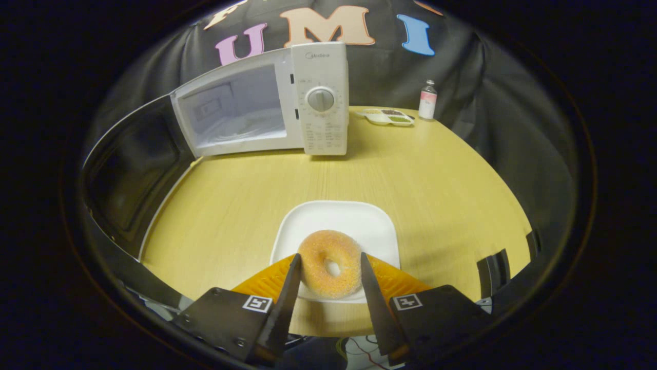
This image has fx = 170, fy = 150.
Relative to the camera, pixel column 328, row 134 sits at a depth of 11 in.
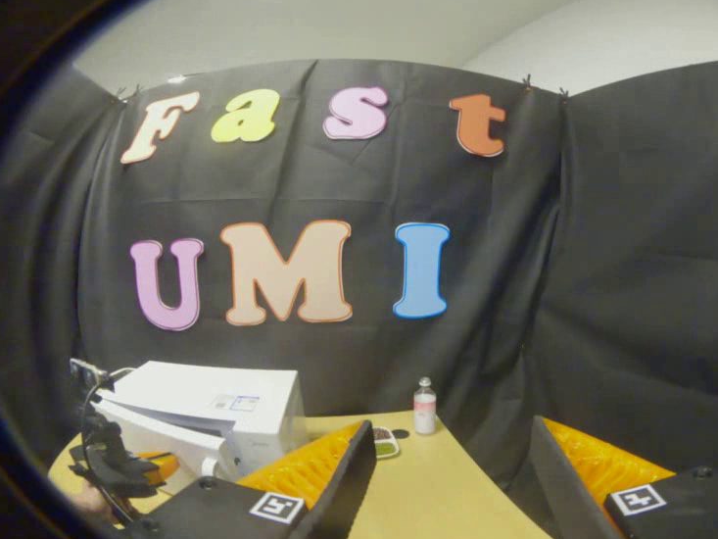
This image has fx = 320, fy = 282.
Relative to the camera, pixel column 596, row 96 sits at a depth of 27 in.
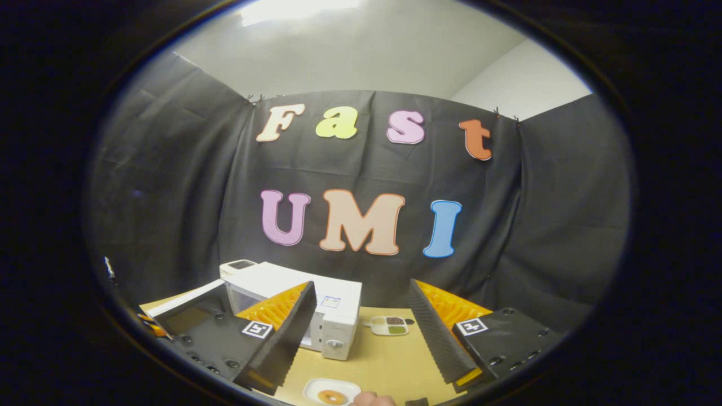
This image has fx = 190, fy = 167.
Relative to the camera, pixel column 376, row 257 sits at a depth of 32 in.
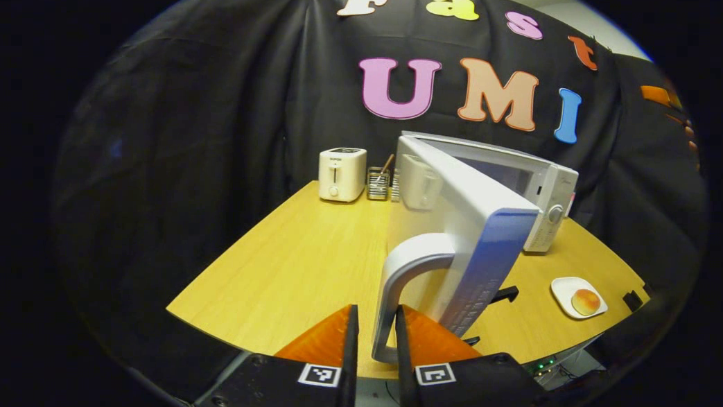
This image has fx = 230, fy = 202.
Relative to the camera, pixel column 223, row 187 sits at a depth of 24 in.
